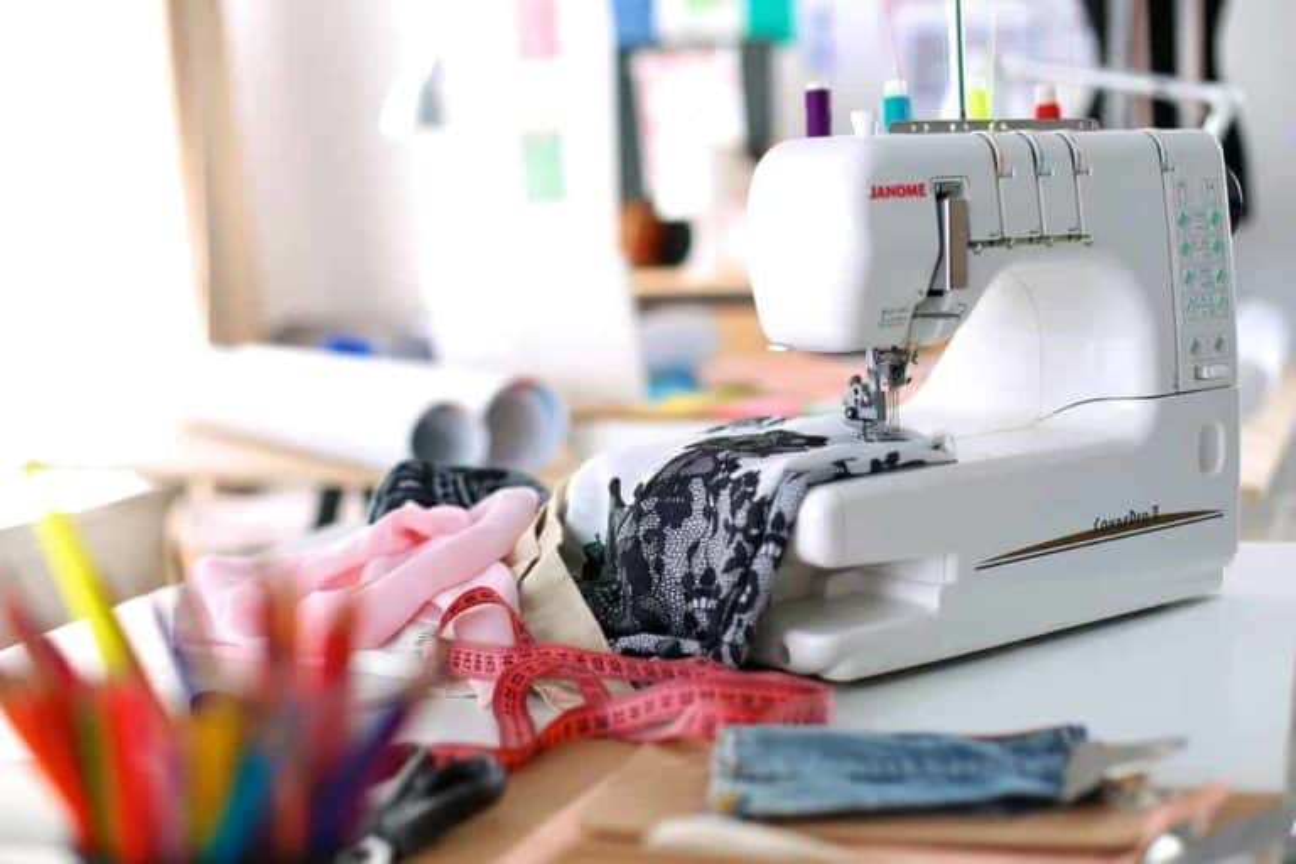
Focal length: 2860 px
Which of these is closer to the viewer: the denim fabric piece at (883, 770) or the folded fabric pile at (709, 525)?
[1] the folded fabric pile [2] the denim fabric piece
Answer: [2] the denim fabric piece
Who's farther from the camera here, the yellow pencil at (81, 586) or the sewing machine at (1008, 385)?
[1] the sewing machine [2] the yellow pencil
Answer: [1] the sewing machine
